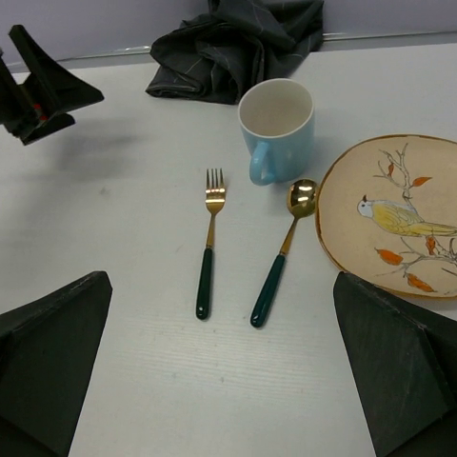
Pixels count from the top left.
Relative to the fork near (209, 240), the spoon near (281, 255) is, in the camera's directions, 0.080 m right, 0.016 m down and 0.035 m back.
If the spoon near (281, 255) were picked up and set down at the bird-painted plate near (418, 214), it would have traveled across the image to the right.
